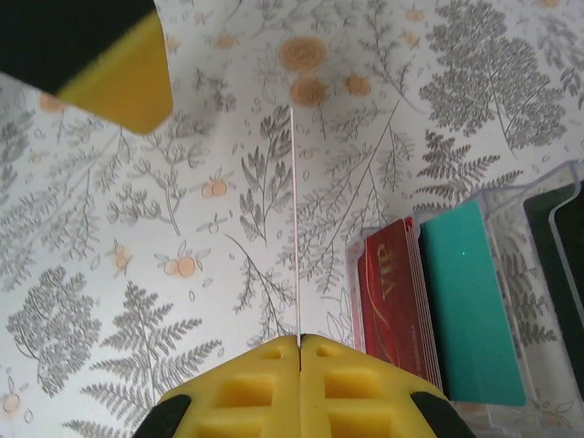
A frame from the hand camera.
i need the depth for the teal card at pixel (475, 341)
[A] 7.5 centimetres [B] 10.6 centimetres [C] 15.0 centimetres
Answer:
C
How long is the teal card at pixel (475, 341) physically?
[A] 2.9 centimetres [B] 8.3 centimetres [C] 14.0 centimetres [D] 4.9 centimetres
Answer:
B
